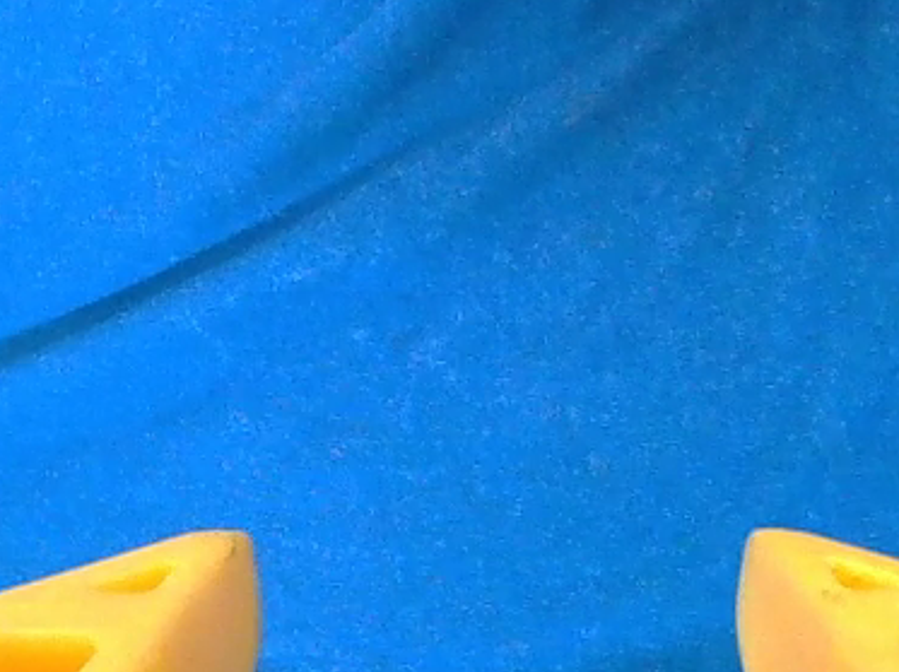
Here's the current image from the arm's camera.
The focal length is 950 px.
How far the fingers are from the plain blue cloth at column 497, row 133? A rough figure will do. 9 centimeters
